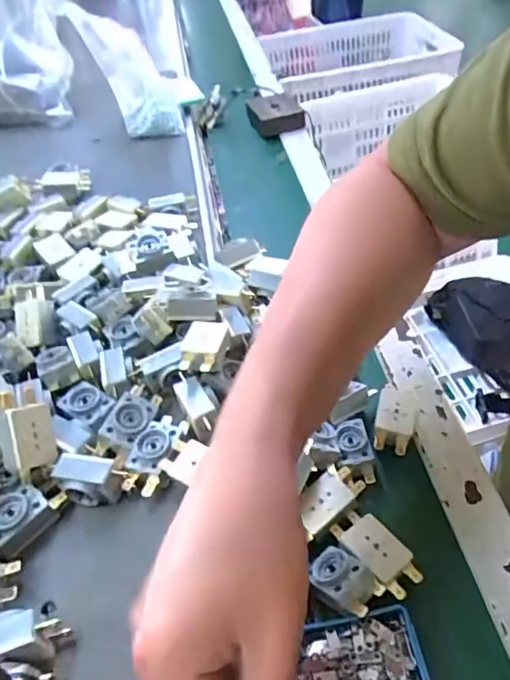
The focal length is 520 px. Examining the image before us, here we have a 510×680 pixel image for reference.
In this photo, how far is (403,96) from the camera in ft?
4.173

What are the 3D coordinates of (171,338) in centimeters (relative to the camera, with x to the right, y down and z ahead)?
(-6.3, 0.0, 40.7)

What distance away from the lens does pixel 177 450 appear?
1.116 ft

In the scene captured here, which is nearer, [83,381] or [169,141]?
[83,381]

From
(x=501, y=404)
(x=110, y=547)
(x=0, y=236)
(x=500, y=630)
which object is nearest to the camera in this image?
(x=500, y=630)

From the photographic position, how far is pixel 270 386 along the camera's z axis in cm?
21.9

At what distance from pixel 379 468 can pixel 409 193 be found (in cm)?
18.2

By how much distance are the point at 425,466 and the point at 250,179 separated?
42.4cm

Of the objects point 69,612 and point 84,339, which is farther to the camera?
point 84,339

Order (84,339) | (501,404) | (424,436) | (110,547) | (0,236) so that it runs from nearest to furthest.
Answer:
(110,547), (424,436), (84,339), (0,236), (501,404)

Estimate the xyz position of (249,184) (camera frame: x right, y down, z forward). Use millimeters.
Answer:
(-5, -187, 642)

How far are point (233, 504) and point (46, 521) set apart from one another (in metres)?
0.192

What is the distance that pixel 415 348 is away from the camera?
0.440 metres

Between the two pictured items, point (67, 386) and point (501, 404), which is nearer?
point (67, 386)

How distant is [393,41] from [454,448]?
1.716 meters

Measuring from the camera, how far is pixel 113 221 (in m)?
0.527

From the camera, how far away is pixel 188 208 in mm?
545

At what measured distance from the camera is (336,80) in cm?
129.1

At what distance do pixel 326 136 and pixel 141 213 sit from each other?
81.4 cm

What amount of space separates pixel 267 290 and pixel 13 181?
298 millimetres

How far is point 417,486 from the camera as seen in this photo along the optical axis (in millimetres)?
344

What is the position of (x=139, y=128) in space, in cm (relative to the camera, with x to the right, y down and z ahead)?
(-14.5, -26.8, 69.0)

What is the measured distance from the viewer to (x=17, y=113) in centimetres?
72.8
